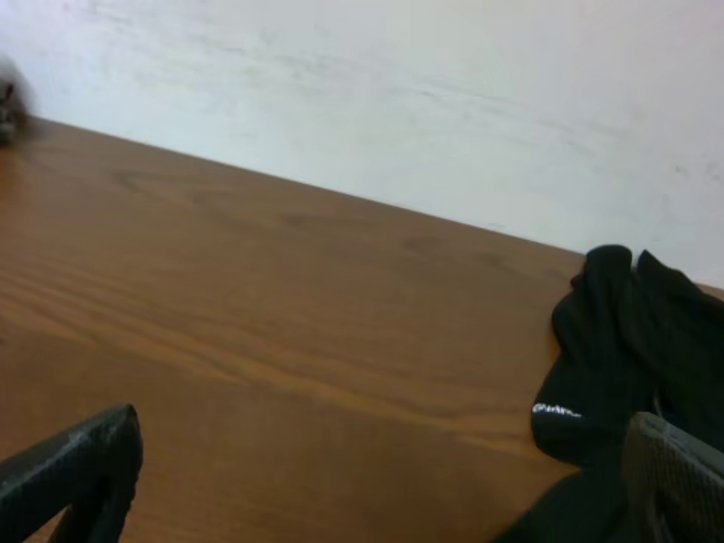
Q: how far away is pixel 516,415 from the camera in this shot
(Unit: metres)
A: Approx. 0.346 meters
Q: If I'm looking through this camera, how far away is pixel 260,112? (Unit: metres)
A: Approx. 0.593 meters
Q: Depth of pixel 196,469 from the viewer? (Unit: metres)
A: Approx. 0.267 meters
Q: camera to pixel 8,343 distance pls
(Unit: metres)
A: Approx. 0.319 meters
Q: Who's closer to the camera, pixel 76,222 or pixel 23,353?
A: Pixel 23,353
Q: Along the viewing direction, how far away is pixel 216,373? (Unit: metres)
A: Approx. 0.329 meters
